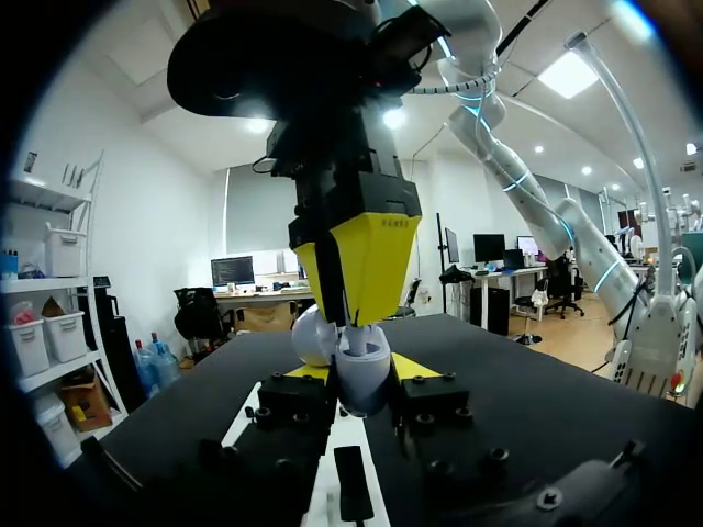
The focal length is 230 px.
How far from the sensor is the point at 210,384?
0.978 ft

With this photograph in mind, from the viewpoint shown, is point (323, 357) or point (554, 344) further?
point (554, 344)

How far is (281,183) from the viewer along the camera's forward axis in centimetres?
283.3

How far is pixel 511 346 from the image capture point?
1.216ft

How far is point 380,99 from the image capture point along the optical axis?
76mm

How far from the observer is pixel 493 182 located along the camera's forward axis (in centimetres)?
302.9

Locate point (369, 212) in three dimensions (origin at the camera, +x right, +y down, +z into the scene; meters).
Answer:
(0.002, -0.015, 0.062)

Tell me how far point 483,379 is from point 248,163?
342.1cm

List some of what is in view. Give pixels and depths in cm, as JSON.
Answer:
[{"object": "pale lilac earbud case", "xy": [363, 379], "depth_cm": 8.1}]

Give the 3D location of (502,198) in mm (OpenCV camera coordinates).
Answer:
(2213, -1102, 3054)

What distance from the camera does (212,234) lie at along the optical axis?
2.706m

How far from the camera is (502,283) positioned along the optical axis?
289.8 cm

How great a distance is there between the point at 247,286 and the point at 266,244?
612 mm

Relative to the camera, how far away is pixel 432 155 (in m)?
2.956

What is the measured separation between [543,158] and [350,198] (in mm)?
4224

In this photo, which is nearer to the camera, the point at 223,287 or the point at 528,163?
the point at 223,287

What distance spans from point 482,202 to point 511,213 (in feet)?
2.034

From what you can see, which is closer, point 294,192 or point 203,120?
point 203,120
